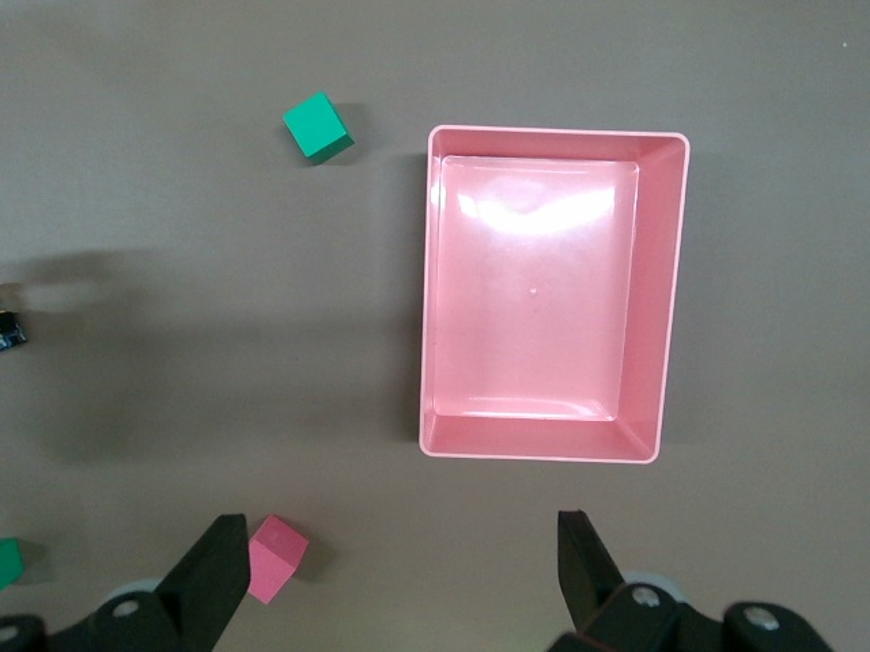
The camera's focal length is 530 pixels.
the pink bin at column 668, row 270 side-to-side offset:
23.6 centimeters to the right
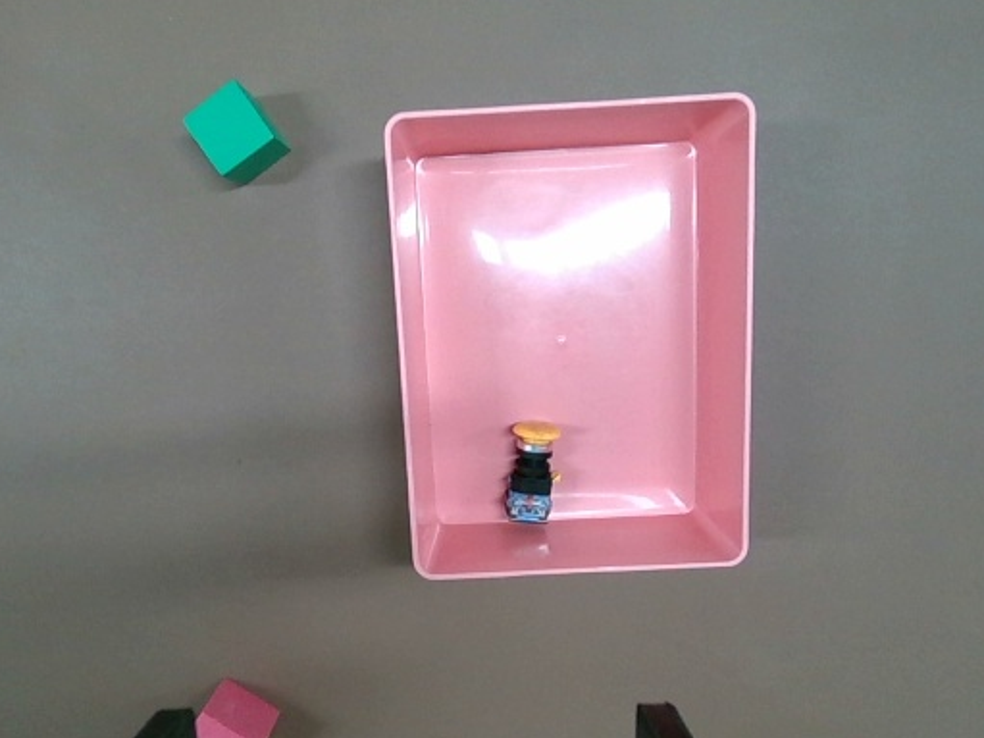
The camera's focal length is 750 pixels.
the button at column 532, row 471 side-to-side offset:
6.8 centimeters to the right
